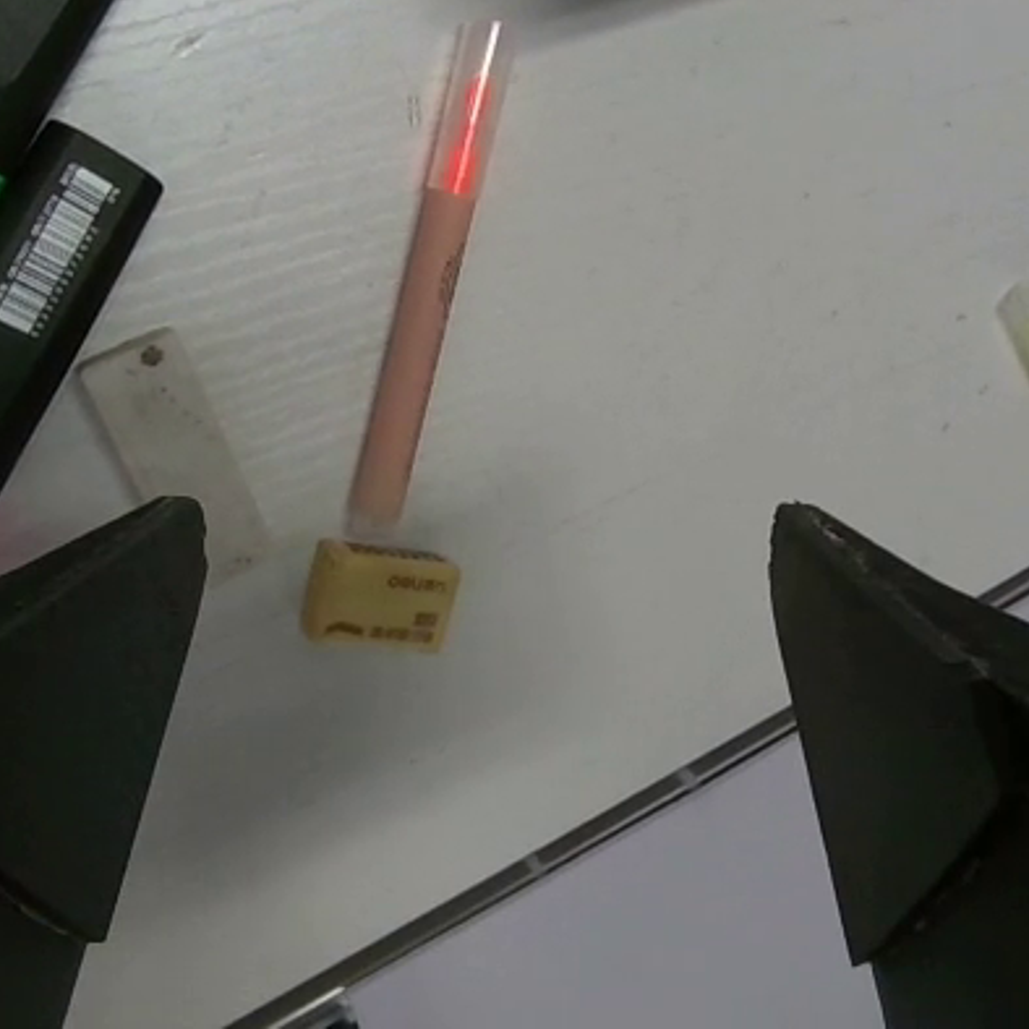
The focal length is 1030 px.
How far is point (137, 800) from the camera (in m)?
0.126
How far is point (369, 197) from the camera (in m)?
0.226
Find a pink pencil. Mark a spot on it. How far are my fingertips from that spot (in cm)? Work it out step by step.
Where the fingertips would meet: pixel (481, 527), depth ≈ 14.9 cm
Pink pencil: pixel (481, 43), depth ≈ 22.7 cm
Forward = object depth - fingertip depth = 22.7 - 14.9 = 7.8 cm
Right of the fingertips ≈ -0.3 cm
Down from the fingertips ≈ -9.9 cm
Distance = √(forward² + right² + down²) = √(7.8² + (-0.3)² + (-9.9)²) = 12.6 cm
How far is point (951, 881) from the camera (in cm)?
8.7
